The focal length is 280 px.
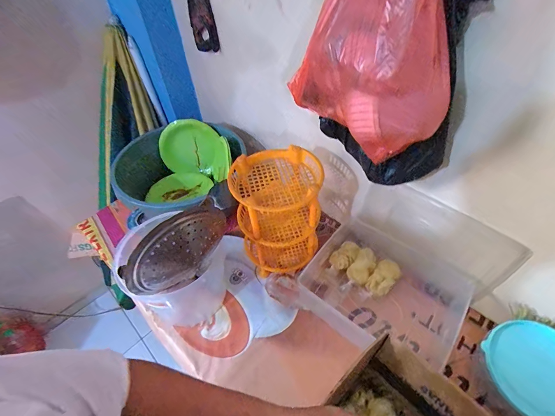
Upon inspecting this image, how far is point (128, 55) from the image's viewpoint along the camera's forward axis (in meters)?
1.073

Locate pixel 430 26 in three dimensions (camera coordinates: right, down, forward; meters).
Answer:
(0.193, -0.228, 0.350)

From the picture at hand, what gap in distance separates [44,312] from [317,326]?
1432 mm

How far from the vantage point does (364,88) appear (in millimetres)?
406

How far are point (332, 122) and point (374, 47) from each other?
28.8cm

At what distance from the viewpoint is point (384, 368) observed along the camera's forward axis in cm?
58.3

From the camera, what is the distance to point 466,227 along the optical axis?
0.636 m

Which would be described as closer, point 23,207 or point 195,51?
point 195,51

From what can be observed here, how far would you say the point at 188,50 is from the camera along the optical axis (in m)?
0.982

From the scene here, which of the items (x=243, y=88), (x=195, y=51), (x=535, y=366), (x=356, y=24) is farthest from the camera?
(x=243, y=88)

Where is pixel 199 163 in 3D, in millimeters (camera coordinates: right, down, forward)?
(-300, -171, 1075)

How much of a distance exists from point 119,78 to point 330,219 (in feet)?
3.345

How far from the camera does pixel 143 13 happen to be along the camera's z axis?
92.0cm

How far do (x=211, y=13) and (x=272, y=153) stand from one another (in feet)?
1.596

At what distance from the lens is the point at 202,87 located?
1148 mm

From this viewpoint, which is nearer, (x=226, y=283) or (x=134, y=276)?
(x=134, y=276)

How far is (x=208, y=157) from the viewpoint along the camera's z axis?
1.075m

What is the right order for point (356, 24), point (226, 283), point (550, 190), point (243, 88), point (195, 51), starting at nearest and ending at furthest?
point (356, 24), point (550, 190), point (226, 283), point (195, 51), point (243, 88)

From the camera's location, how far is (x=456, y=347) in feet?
2.290

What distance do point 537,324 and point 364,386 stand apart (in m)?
0.385

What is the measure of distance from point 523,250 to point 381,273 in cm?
31.6

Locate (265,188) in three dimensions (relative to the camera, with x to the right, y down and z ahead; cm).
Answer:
(-3.0, -4.8, 69.1)

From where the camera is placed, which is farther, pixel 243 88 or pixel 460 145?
pixel 243 88
